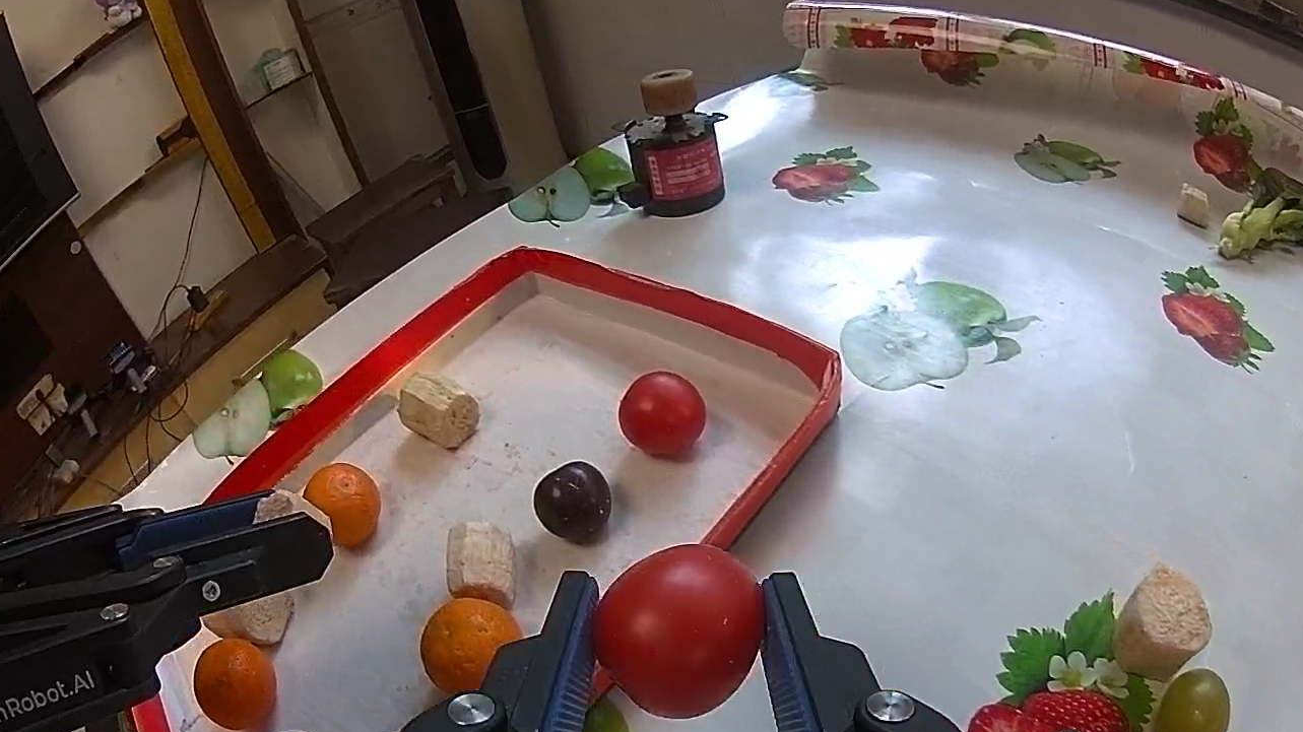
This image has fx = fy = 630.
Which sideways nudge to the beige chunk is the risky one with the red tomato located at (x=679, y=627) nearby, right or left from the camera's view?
left
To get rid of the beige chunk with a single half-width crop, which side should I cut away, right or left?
right
